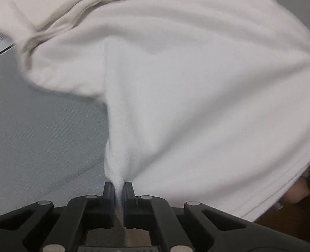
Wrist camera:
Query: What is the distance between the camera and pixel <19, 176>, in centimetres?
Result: 17.1
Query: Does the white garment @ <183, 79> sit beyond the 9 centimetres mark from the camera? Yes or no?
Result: Yes
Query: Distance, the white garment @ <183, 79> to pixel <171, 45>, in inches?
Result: 1.7
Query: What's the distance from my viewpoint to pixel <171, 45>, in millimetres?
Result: 218
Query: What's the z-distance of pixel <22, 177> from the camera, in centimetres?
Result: 17.1
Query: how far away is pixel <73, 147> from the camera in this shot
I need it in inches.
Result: 7.4
